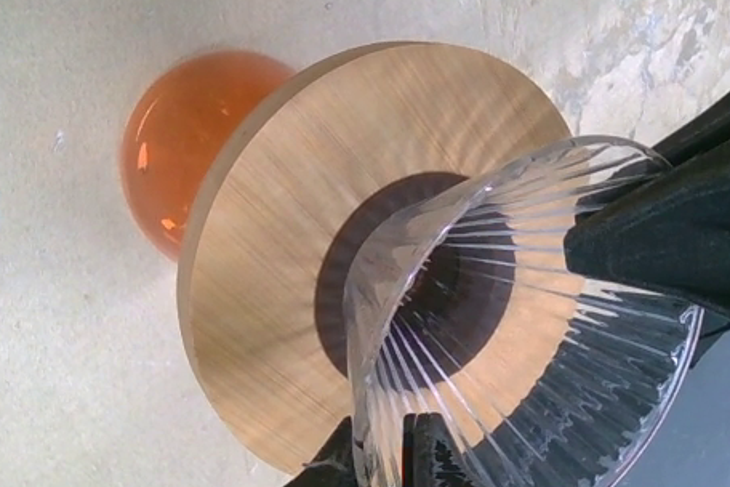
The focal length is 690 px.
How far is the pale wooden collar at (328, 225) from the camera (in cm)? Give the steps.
True size ≈ 10.2 cm
Edge pixels: (201, 389), (467, 48)
Size in pixels = √((467 - 201)² + (389 - 48)²) = 432 px
Distance from the camera = focal length · true size / size in pixels = 690 · 10.2 / 432 = 16.3 cm
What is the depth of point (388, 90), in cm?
15.7
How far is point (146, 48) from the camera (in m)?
0.251
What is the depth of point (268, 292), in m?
0.158
